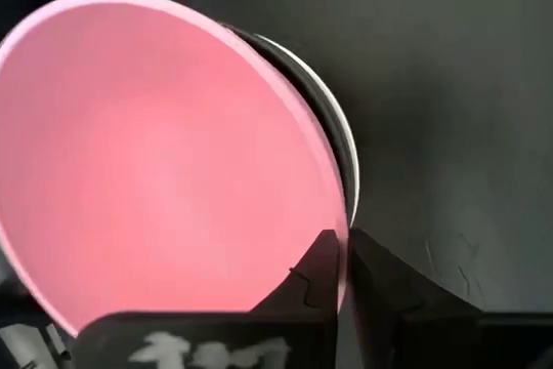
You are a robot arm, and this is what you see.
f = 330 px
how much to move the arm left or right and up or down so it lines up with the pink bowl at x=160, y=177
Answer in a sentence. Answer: Lining up the fingers on the pink bowl at x=160, y=177 means moving them 86 mm left and 1 mm up.
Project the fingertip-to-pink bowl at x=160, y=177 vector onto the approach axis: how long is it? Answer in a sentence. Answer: To be level with the pink bowl at x=160, y=177, the gripper must still advance 62 mm.
